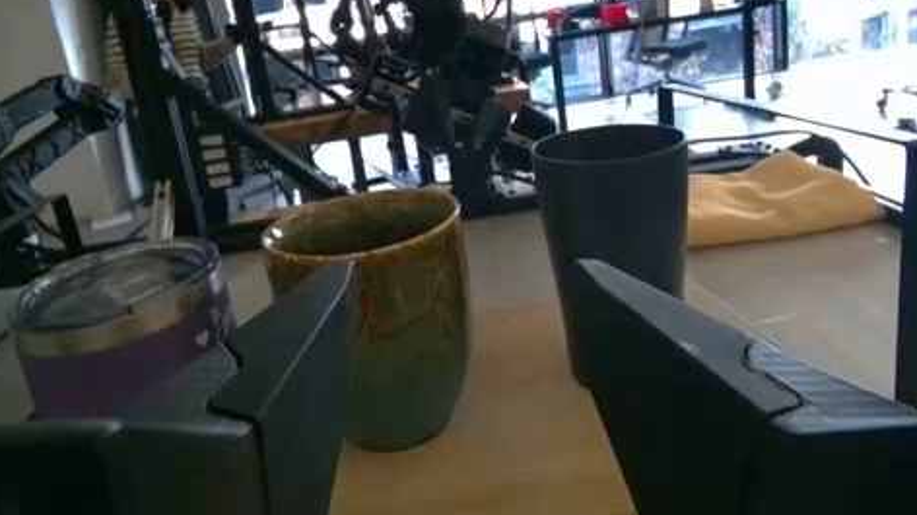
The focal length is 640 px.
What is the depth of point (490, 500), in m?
0.267
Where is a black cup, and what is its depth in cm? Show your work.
Pixel: (611, 170)
Opposite edges: (551, 263), (685, 239)
Apparent size = sqrt((685 - 551)**2 + (263 - 239)**2) = 136 px
True size ~ 6.6 cm
Depth = focal length * true size / apparent size = 640 * 6.6 / 136 = 31.1 cm
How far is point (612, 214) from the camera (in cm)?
29.5
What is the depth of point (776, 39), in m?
4.701
